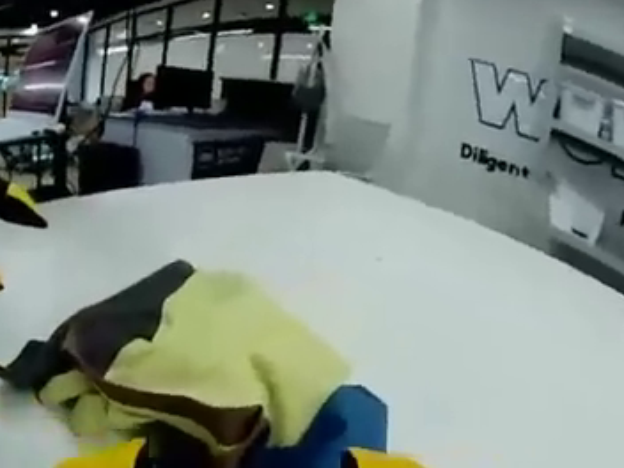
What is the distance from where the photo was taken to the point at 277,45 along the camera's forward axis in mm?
3546

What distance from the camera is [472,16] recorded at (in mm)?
2225

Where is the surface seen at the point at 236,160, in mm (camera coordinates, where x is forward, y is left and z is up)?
(2417, 486, 494)

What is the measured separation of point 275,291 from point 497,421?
10.59 inches

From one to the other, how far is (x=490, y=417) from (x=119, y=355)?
304 mm

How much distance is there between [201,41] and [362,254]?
4.461 meters

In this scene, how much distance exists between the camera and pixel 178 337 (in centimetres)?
21.9

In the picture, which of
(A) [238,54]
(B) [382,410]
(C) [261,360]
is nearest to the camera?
(B) [382,410]

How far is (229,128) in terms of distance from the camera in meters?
2.391

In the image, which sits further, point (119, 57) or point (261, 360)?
point (119, 57)

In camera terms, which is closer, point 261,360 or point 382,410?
point 382,410

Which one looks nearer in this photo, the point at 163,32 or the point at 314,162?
the point at 314,162

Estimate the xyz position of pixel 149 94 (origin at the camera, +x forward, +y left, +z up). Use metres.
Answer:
(2.573, 1.203, 1.121)

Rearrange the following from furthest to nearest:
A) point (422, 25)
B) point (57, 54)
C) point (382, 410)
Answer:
point (422, 25) > point (57, 54) > point (382, 410)

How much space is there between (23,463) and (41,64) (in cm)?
81.1

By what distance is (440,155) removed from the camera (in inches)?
102.04

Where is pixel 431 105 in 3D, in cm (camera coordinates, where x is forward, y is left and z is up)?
(254.6, -90.2, 94.5)

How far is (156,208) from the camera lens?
1.976 ft

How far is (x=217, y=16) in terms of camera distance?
386.7 centimetres

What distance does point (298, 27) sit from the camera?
3385 mm

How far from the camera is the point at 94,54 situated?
495.4 cm

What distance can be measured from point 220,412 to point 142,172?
2.538 m

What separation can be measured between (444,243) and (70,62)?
0.813 m
